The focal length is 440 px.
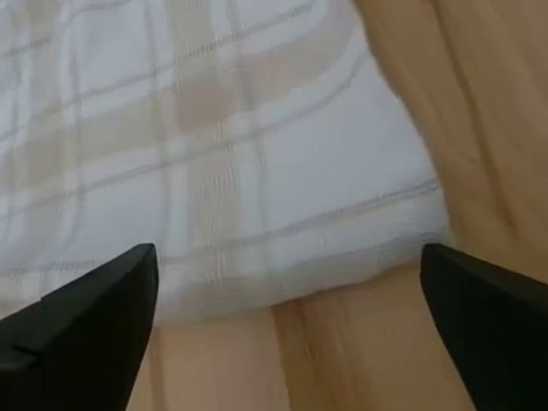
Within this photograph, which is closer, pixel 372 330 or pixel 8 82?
pixel 372 330

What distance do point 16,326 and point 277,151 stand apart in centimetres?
9.1

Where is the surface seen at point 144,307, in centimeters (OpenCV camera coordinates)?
(-2.8, 2.2, 9.5)

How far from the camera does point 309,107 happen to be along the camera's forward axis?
0.454ft

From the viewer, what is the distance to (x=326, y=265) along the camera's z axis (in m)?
0.128

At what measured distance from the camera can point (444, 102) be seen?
12.8cm

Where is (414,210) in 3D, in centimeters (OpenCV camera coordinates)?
(3.9, 0.1, 12.4)

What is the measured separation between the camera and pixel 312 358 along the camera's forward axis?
12.5 cm

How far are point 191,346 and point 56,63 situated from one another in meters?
0.132

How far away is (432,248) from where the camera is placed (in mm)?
107

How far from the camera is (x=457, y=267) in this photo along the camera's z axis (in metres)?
0.094

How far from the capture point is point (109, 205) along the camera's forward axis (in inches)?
6.12

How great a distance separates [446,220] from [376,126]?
3.3cm

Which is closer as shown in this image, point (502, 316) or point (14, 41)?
point (502, 316)

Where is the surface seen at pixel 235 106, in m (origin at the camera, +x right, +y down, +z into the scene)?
(-0.013, -0.033, 0.147)

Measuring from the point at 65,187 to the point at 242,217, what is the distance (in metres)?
0.075

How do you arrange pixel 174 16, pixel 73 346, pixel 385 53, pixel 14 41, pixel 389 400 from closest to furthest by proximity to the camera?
1. pixel 73 346
2. pixel 389 400
3. pixel 385 53
4. pixel 174 16
5. pixel 14 41

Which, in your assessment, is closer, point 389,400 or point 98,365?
point 98,365

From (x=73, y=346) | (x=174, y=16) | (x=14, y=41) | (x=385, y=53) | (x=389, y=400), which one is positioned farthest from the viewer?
(x=14, y=41)

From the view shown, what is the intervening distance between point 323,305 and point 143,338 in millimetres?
54

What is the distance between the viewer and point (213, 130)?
148 millimetres

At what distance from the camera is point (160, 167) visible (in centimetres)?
15.2

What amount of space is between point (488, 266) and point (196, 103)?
0.346 feet
